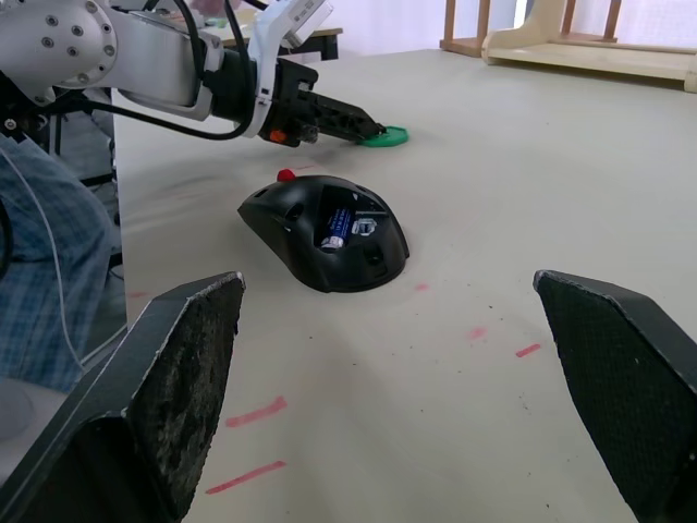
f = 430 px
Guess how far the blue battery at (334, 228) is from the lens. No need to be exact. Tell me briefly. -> The blue battery at (334, 228) lies at roughly 8 in from the camera.
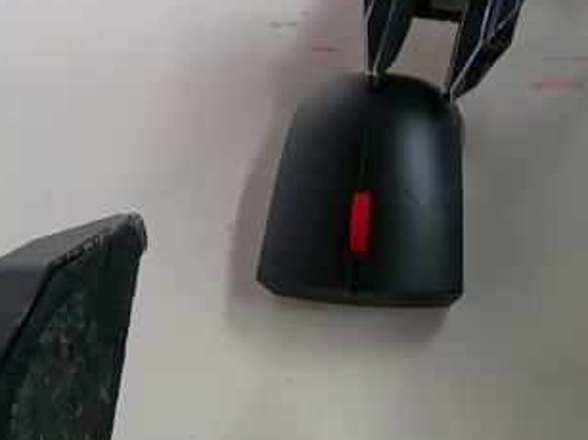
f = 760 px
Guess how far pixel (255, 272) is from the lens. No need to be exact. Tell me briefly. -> Pixel (255, 272) lies at roughly 9 in from the camera.
